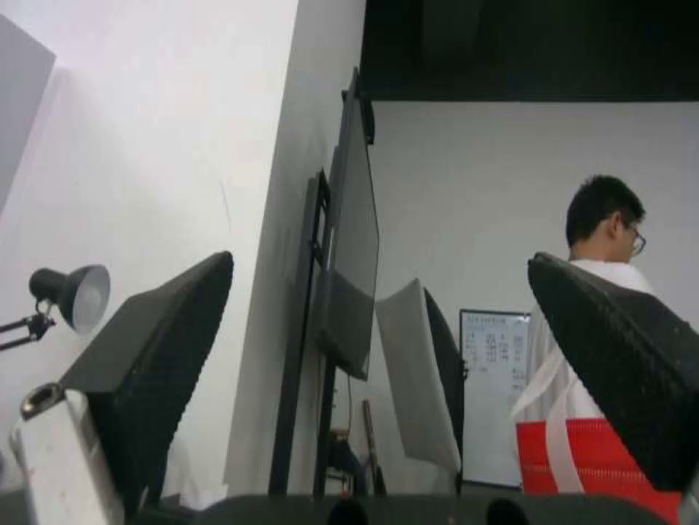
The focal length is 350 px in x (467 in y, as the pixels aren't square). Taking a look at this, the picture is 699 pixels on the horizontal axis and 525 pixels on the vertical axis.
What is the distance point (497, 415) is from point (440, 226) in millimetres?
1379

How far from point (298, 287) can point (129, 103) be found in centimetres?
72.8

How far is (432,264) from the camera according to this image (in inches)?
126.92

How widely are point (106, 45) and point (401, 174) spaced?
2.64m

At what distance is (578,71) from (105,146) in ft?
12.58

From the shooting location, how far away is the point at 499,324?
2.53 metres

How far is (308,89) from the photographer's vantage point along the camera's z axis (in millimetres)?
1300

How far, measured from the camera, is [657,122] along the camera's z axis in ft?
10.64

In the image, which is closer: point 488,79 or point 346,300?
point 346,300

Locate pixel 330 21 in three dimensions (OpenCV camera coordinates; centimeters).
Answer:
(-9.8, -80.8, 156.3)

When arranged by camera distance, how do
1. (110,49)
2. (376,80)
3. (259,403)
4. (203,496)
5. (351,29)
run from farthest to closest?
(376,80) → (351,29) → (110,49) → (259,403) → (203,496)

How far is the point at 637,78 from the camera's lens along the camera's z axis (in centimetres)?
325.9

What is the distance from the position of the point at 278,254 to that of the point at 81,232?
0.60 meters

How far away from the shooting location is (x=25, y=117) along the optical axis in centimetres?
112.4

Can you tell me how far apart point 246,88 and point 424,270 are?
2.40m

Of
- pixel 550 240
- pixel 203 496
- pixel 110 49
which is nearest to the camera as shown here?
pixel 203 496

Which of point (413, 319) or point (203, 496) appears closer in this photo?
point (203, 496)

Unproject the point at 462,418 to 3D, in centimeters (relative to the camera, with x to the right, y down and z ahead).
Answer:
(53.6, 57.1, 171.3)

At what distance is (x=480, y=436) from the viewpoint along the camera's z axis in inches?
94.94

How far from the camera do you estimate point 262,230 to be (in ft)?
3.21

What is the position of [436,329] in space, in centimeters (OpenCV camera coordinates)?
(41.1, 24.7, 173.2)

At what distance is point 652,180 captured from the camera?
3134mm

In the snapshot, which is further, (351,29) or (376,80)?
(376,80)
